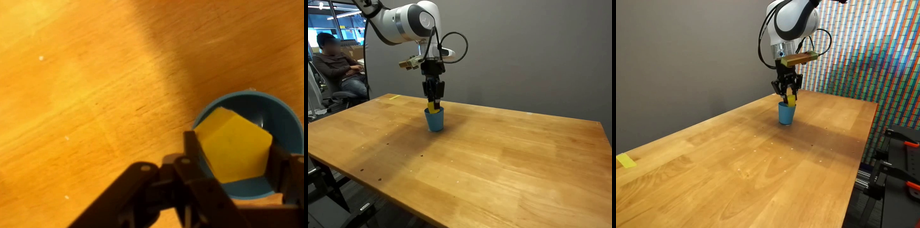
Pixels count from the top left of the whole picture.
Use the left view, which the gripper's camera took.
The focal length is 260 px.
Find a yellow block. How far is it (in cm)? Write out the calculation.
Position in the image: (240, 150)
Edges: (205, 156), (266, 131)
Size in pixels = sqrt((266 - 205)^2 + (156 - 131)^2) = 66 px
Physical size: about 3.9 cm
Distance = focal length * physical size / size in pixels = 260 * 3.9 / 66 = 15.4 cm
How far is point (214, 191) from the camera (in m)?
0.096
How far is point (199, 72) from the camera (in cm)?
26.3
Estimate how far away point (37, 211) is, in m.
0.328
